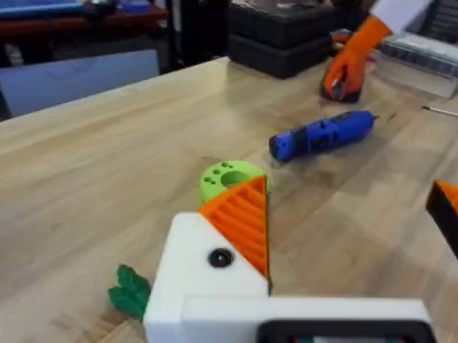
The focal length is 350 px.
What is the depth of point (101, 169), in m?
0.46
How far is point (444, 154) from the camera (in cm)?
58.3
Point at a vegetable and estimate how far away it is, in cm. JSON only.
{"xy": [131, 288], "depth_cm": 29.8}
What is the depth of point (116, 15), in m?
1.39
